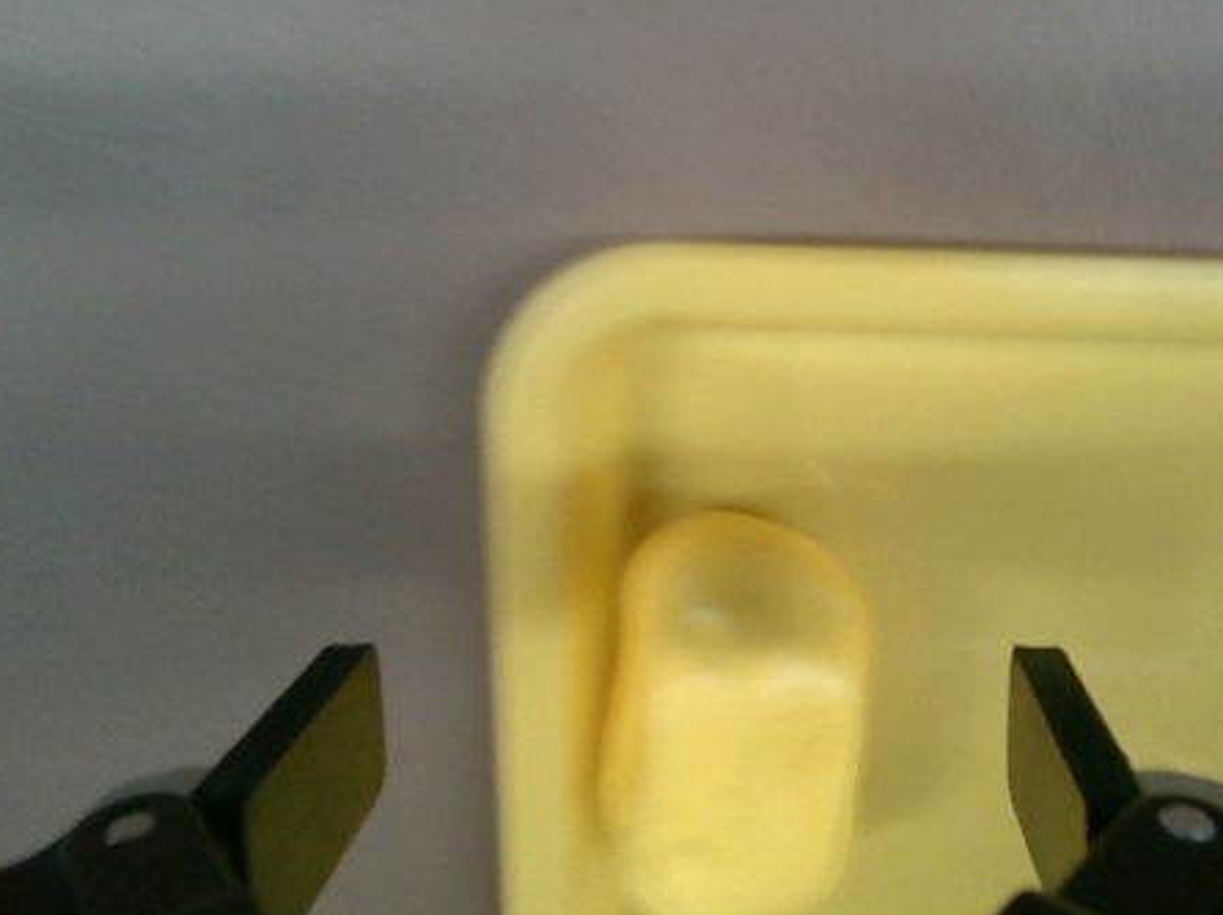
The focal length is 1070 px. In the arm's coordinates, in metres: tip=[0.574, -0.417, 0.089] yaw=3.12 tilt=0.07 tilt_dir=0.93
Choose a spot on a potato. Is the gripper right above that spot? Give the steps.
Potato: pixel (732, 715)
Where the gripper would land: (728, 558)
Gap right in the image ≈ 0.002 m
Gap up in the image ≈ -0.030 m
Image right, in the arm's axes = (cos(yaw), sin(yaw)) = (cos(3.12), sin(3.12)) = (-1.000, 0.022)
Image up, in the arm's axes = (-sin(yaw), cos(yaw)) = (-0.022, -1.000)
Move = gap right × image right + gap up × image up = 0.002 × (-1.000, 0.022) + (-0.030) × (-0.022, -1.000) = (-0.001, 0.030) m
Target = tip + move = (0.574, -0.417) + (-0.001, 0.030) = (0.573, -0.387) m
Distance to move = √((-0.001)² + 0.030²) = 0.030 m
Lined up (within 0.02 m)? 0.030 ≥ 0.02, so no
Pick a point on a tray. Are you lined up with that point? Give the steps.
Tray: pixel (1196, 441)
Where the gripper would land: (728, 558)
Gap right in the image ≈ 0.107 m
Gap up in the image ≈ 0.018 m
Image right, in the arm's axes = (cos(yaw), sin(yaw)) = (cos(3.12), sin(3.12)) = (-1.000, 0.022)
Image up, in the arm's axes = (-sin(yaw), cos(yaw)) = (-0.022, -1.000)
Move = gap right × image right + gap up × image up = 0.107 × (-1.000, 0.022) + 0.018 × (-0.022, -1.000) = (-0.107, -0.016) m
Target = tip + move = (0.574, -0.417) + (-0.107, -0.016) = (0.467, -0.433) m
Distance to move = √((-0.107)² + (-0.016)²) = 0.108 m
Lined up (within 0.02 m)? 0.108 ≥ 0.02, so no
